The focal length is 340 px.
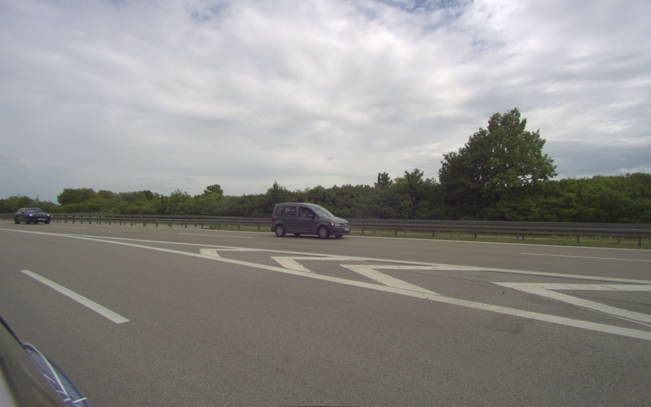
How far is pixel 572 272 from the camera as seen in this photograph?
7444 millimetres

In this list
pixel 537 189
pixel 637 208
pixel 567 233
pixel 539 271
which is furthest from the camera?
pixel 537 189

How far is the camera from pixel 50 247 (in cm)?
1365

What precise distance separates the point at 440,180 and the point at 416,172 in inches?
229

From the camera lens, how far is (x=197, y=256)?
408 inches

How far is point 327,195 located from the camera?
45.5 meters

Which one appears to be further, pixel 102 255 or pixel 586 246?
pixel 586 246

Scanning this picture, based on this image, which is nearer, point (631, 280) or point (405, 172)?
point (631, 280)

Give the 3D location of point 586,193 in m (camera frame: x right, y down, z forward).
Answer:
(22.85, -0.74, 29.02)

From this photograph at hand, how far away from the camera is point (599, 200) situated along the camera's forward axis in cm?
2854

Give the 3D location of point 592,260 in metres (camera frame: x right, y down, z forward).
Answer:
(7.44, 1.56, 9.26)

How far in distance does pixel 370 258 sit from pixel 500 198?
3015 cm

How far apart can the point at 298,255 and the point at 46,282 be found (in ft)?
20.0

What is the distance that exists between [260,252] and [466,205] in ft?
96.9

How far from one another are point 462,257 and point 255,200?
43.9 metres

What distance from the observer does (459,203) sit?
118 feet

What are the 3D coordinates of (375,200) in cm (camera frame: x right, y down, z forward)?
(664, -21, 4101)

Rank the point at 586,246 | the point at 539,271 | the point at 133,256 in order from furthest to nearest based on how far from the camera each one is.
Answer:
the point at 586,246
the point at 133,256
the point at 539,271

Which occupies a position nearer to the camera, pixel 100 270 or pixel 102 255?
pixel 100 270

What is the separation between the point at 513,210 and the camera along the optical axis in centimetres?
3308

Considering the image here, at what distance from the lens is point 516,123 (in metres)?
34.5

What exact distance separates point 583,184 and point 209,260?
35.3 metres

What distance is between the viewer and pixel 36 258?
10.4 metres
